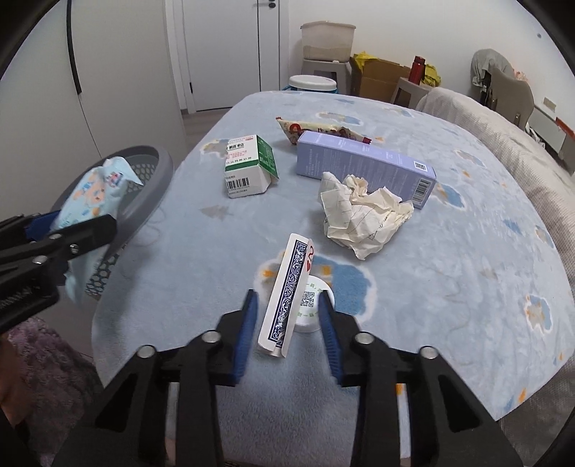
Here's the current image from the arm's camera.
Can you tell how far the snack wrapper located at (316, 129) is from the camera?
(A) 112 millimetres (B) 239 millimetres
B
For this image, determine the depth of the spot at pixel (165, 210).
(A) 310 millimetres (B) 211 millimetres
B
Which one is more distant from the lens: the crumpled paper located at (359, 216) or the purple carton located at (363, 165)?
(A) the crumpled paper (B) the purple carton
B
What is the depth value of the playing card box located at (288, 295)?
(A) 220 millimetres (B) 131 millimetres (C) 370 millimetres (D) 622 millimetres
B
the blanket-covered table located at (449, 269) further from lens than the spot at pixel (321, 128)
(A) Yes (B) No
B
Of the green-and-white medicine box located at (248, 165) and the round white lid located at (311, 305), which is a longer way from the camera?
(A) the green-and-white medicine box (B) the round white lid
A
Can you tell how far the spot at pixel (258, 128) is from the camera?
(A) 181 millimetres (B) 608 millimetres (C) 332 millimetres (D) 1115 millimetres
C
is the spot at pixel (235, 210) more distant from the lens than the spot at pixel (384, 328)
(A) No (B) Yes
B
